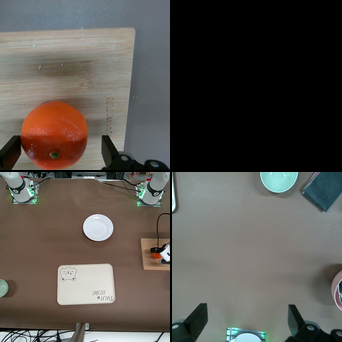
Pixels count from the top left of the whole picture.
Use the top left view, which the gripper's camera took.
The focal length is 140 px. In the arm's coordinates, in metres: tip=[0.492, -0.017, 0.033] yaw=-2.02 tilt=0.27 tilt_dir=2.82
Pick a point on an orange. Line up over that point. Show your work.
Orange: pixel (54, 134)
Spot straight below the gripper: (61, 138)
Error right in the picture ≈ -0.005 m
Error up in the picture ≈ 0.027 m
Picture right, in the arm's axes = (cos(yaw), sin(yaw)) = (cos(-2.02), sin(-2.02)) = (-0.434, -0.901)
Picture up, in the arm's axes = (-sin(yaw), cos(yaw)) = (0.901, -0.434)
Move = error right × picture right + error up × picture up = -0.005 × (-0.434, -0.901) + 0.027 × (0.901, -0.434) = (0.026, -0.007) m
New position = tip + move = (0.492, -0.017) + (0.026, -0.007) = (0.518, -0.024) m
Length of the move = √(0.026² + (-0.007)²) = 0.027 m
Lined up already (within 0.02 m)? 0.027 ≥ 0.02, so no
